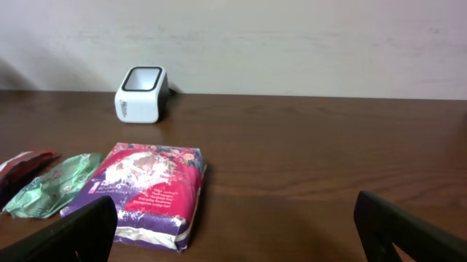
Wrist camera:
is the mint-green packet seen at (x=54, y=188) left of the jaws Yep
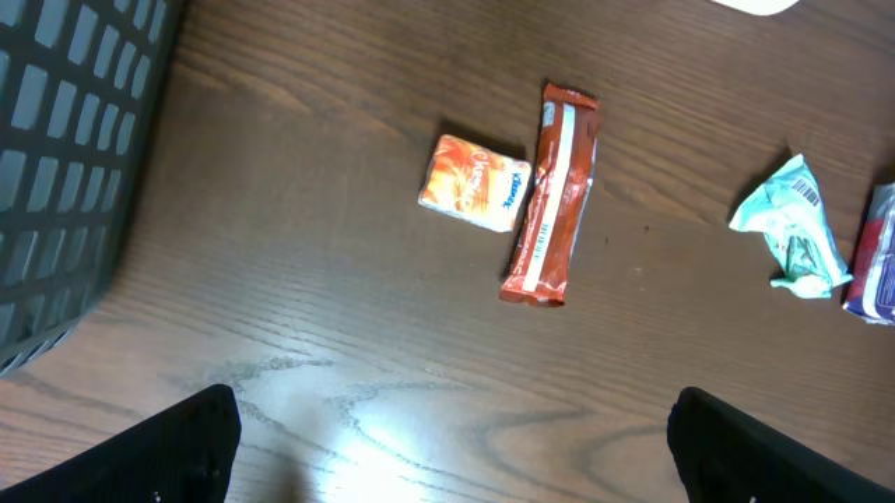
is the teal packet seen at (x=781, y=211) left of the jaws Nope
